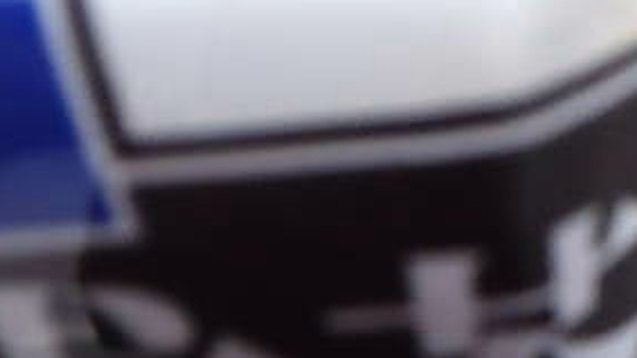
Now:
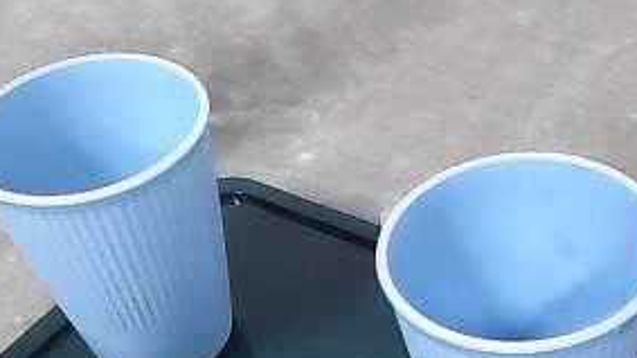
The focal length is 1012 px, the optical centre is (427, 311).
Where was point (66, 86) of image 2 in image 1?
out of view
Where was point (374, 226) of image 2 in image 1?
out of view
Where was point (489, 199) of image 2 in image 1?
out of view
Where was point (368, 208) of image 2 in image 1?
out of view
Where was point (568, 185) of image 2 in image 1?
out of view
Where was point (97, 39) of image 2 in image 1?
out of view
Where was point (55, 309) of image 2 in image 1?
out of view
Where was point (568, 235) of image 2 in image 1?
out of view
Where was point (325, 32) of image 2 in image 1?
out of view
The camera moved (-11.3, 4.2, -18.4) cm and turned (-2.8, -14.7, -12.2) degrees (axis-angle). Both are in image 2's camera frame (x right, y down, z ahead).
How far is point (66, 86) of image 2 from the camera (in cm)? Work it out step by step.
In image 1: out of view, so can't triangulate
Depth ≈ 36.7 cm
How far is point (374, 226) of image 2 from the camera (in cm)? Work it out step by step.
In image 1: out of view, so can't triangulate
Depth ≈ 44.4 cm
